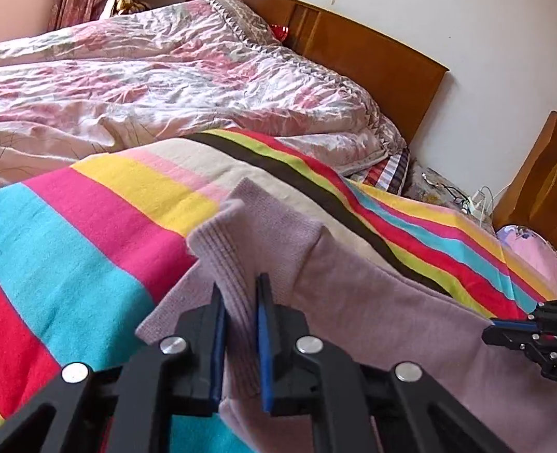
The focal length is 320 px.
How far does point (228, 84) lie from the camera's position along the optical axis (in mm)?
1071

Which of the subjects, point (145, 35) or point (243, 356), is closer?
point (243, 356)

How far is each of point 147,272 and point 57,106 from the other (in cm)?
43.8

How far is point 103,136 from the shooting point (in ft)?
1.39

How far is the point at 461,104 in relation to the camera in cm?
132.0

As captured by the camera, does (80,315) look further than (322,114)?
No

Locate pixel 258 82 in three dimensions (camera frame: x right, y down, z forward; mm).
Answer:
(-70, -563, 1167)

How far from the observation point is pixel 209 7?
4.042 feet

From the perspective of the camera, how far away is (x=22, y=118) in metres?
0.37

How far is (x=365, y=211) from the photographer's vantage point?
411 mm

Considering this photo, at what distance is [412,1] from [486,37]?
407mm

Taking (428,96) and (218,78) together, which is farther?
(428,96)

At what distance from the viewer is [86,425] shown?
0.05 metres

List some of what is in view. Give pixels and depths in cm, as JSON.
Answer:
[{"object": "pink floral quilt", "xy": [88, 86], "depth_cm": 65.0}, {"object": "wooden headboard", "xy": [375, 67], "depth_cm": 136.1}, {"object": "pants", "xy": [245, 238], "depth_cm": 12.2}]

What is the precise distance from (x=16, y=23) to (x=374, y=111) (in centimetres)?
186.6

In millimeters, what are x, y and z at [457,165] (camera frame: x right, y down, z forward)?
(944, -296, 1463)

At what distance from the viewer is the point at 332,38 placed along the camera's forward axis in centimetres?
136.6

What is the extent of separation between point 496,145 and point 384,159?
2.418ft
